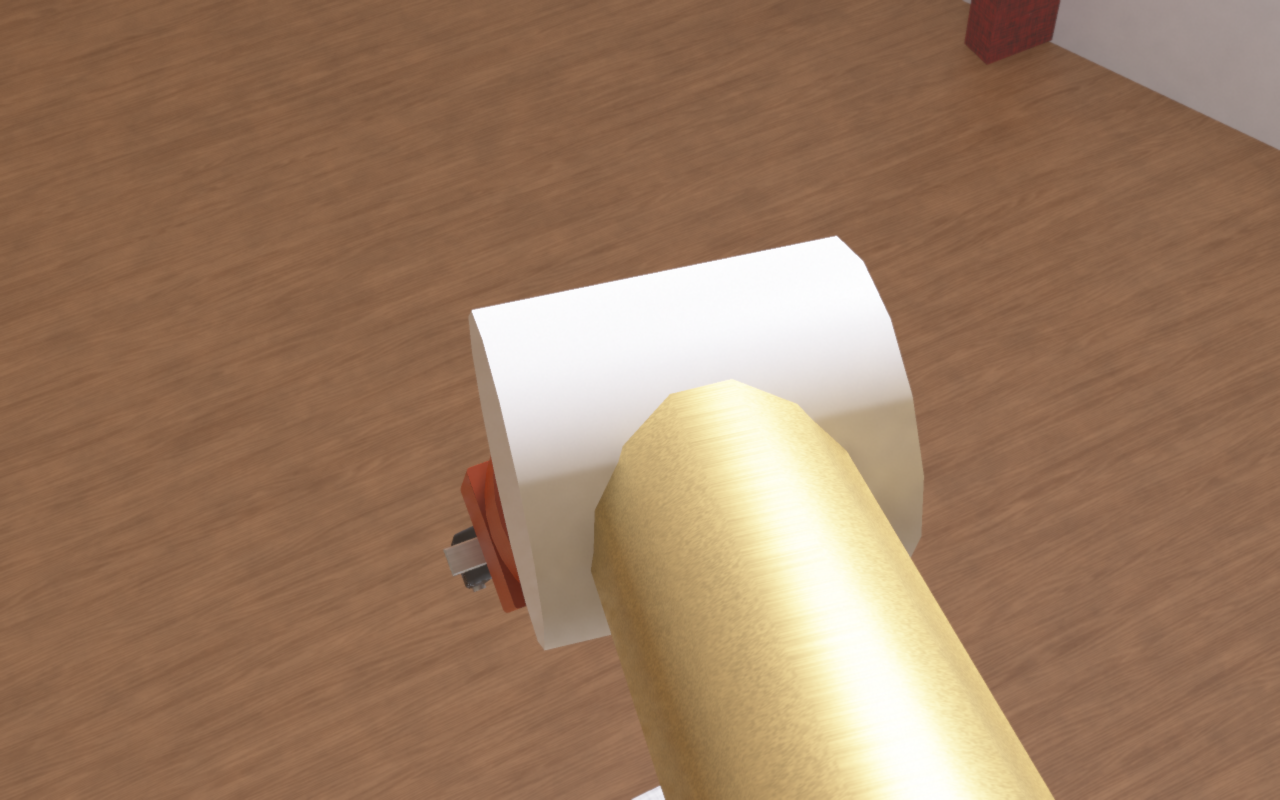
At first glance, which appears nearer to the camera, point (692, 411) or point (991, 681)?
point (692, 411)

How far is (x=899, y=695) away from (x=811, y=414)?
0.275 ft

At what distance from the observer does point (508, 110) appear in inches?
96.02

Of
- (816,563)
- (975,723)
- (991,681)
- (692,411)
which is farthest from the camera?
(991,681)

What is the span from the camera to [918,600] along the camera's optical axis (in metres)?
0.265

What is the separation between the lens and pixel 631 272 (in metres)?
2.226

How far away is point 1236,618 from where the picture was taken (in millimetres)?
1867

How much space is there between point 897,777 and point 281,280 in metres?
2.080

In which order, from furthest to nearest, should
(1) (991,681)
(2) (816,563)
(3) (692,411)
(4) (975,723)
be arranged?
(1) (991,681) > (3) (692,411) > (2) (816,563) > (4) (975,723)

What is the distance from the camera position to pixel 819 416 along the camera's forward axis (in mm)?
310

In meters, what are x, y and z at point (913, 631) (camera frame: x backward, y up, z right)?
(-0.253, -0.035, 0.041)

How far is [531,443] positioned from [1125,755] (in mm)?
1594

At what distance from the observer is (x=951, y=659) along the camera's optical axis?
9.92 inches

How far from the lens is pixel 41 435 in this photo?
206.7cm

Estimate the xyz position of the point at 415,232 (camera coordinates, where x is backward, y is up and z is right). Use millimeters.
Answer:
(-2282, 228, -306)

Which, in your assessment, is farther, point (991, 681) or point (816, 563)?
point (991, 681)

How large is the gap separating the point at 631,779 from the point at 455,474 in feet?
1.497

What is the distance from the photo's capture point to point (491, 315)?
1.066 ft

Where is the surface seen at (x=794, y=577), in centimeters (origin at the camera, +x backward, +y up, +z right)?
(-26.0, -2.8, 2.4)

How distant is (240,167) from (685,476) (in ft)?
7.176

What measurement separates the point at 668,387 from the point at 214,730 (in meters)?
1.603

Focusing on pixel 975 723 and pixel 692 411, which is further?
pixel 692 411

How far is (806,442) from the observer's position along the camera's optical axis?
298 millimetres
